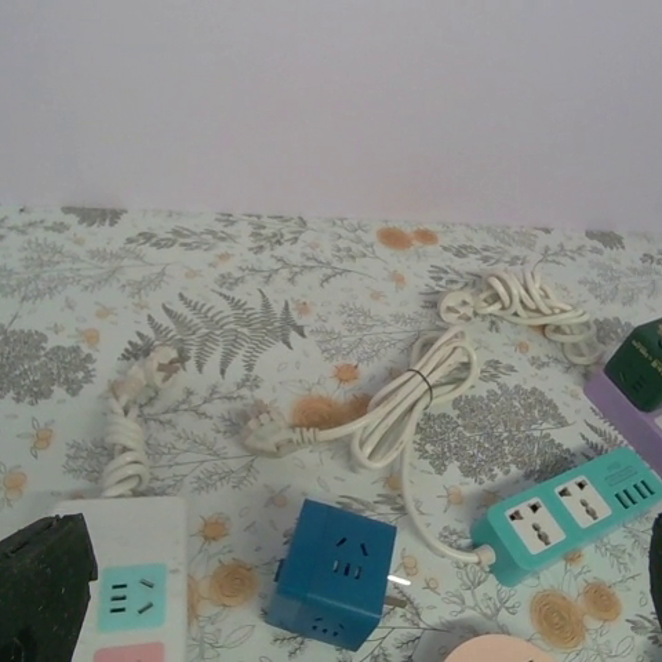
Would the horizontal pixel coordinate of the centre be smaller than that of the teal strip? yes
Would shifting the blue cube socket a little to the right in the picture bring it closer to the teal strip there? yes
For 'the gripper does not have the white plug on its ___ side' to be inaccurate in the camera view, which word goes in the blank, right or left? left
If you rotated this photo by 180 degrees, would the white plug be the higher of the two, compared with the blue cube socket? no
